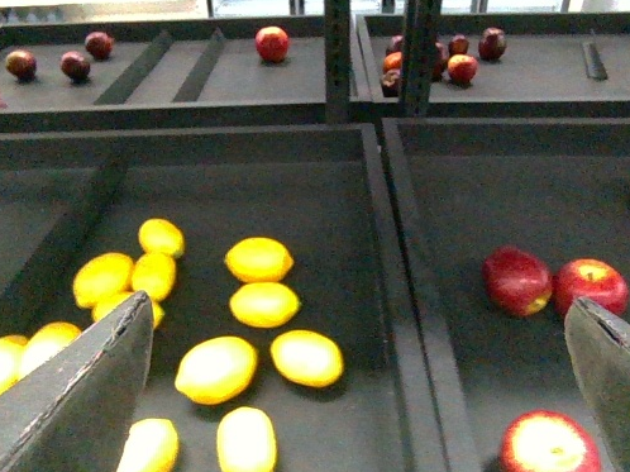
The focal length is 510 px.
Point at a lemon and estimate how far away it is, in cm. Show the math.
Position in the image: (218, 367)
Opposite edges: (200, 403), (232, 337)
Size in pixels = √((232 − 200)² + (403 − 337)²) = 73 px
Physical size ≈ 7.5 cm
Depth = focal length × physical size / size in pixels = 510 × 7.5 / 73 = 52.4 cm
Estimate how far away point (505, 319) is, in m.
0.636
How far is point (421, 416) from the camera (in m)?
0.453
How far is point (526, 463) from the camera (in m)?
0.430
